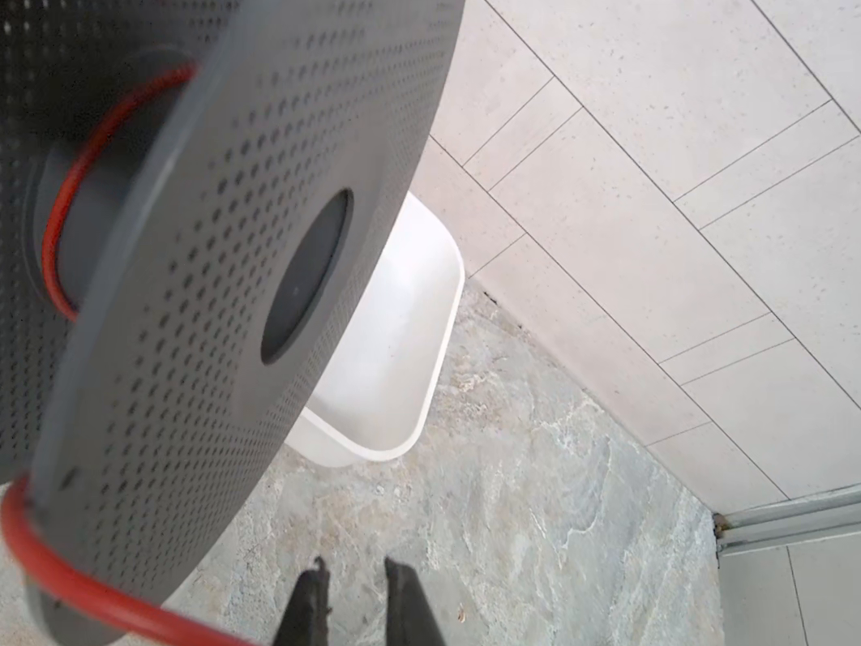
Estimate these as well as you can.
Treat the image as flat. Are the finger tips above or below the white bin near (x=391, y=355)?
below

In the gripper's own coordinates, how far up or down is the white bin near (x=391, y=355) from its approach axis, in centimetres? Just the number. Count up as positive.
-17.5

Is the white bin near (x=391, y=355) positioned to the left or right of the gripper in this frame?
right

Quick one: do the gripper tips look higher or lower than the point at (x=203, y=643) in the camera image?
higher

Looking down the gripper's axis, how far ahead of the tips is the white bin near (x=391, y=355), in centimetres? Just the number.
33.8

